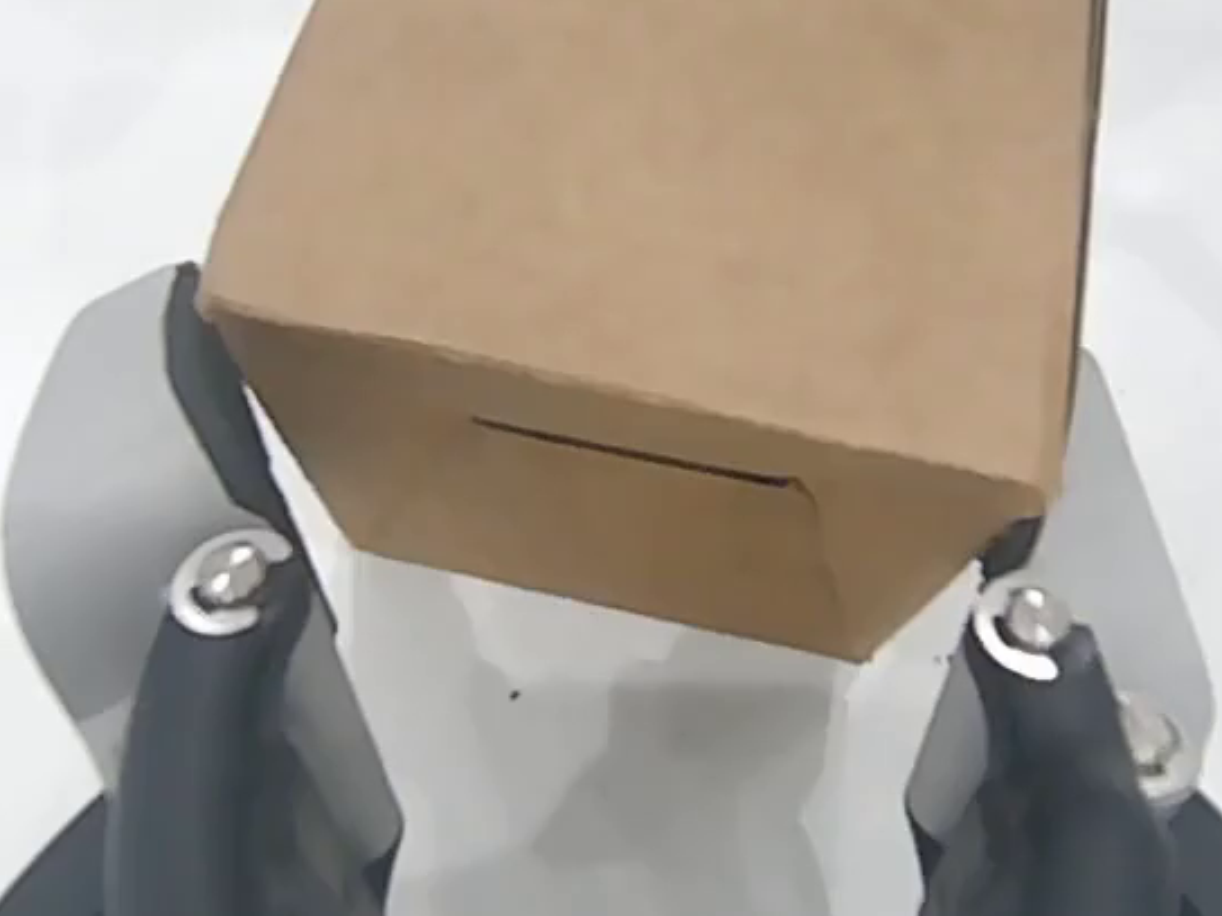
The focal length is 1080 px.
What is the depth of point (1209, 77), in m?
0.22
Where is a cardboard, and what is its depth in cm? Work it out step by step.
Pixel: (651, 239)
Opposite edges: (259, 133), (1081, 279)
Span in pixels = sqrt((1081 - 259)^2 + (279 - 133)^2) = 835 px
True span ≈ 7.6 cm
Depth = focal length * true span / span in pixels = 1080 * 7.6 / 835 = 9.8 cm
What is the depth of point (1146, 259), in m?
0.20
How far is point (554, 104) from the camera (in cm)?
10.1
